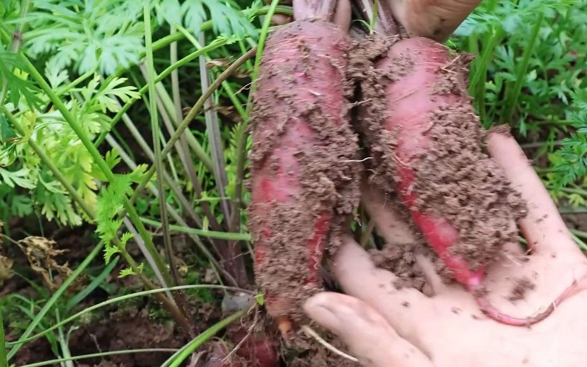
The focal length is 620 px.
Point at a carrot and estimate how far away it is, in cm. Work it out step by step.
Pixel: (436, 157)
Edges: (384, 12), (516, 324)
Size in pixels = sqrt((516 - 384)^2 + (324 - 12)^2) = 339 px
Physical size: about 17.1 cm
Distance = focal length * physical size / size in pixels = 620 * 17.1 / 339 = 31.3 cm
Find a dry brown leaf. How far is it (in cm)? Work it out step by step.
Pixel: (44, 259)
Edges: (27, 237), (58, 285)
Size in pixels = sqrt((58 - 27)^2 + (285 - 237)^2) = 57 px
Physical size: about 3.7 cm
Distance = focal length * physical size / size in pixels = 620 * 3.7 / 57 = 40.2 cm
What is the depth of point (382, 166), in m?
0.325
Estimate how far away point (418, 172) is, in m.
0.311
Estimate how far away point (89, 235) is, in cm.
44.4
